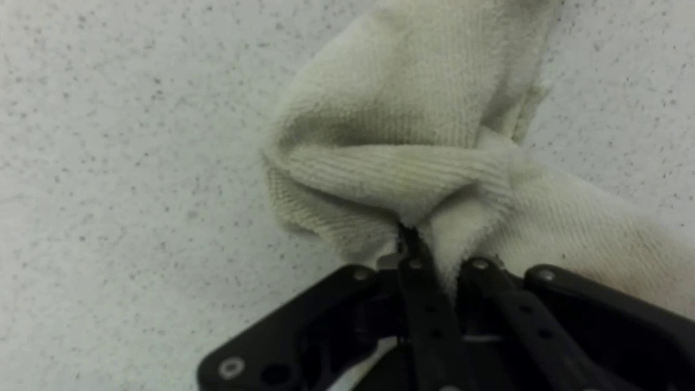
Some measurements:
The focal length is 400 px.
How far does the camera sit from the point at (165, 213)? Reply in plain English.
15.9 cm.
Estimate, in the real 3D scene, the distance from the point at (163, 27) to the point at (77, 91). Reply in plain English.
The distance is about 3.9 cm.
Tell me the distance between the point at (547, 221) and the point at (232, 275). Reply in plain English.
Roughly 12.8 cm.
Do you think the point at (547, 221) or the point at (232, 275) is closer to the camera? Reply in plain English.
The point at (547, 221) is nearer.
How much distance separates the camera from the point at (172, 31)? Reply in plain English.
Roughly 13.8 cm.
